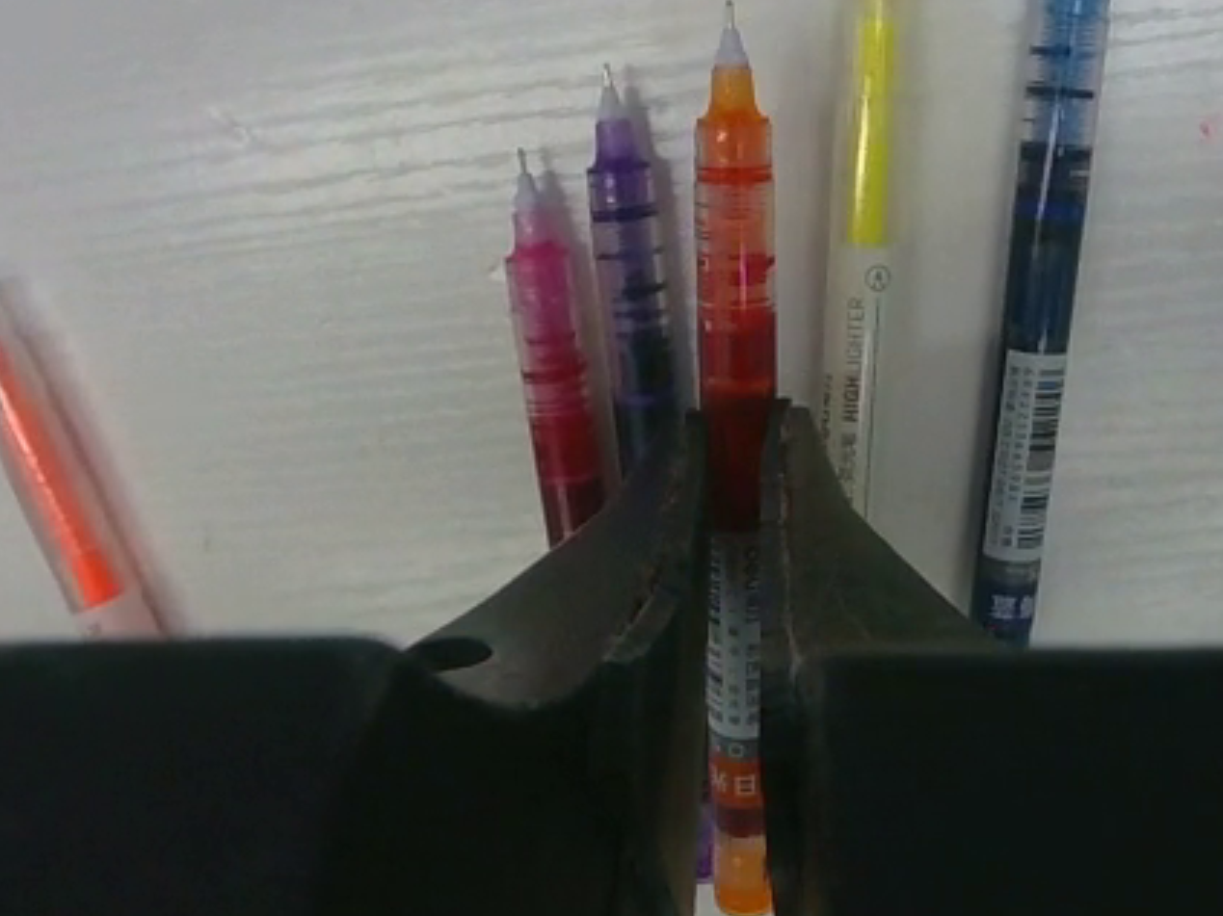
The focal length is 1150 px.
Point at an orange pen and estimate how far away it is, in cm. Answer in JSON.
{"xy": [47, 472], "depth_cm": 17.8}
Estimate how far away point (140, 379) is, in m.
0.177
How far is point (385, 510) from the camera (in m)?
0.177
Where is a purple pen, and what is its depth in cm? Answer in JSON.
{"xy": [625, 223], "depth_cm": 15.9}
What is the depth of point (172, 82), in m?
0.169
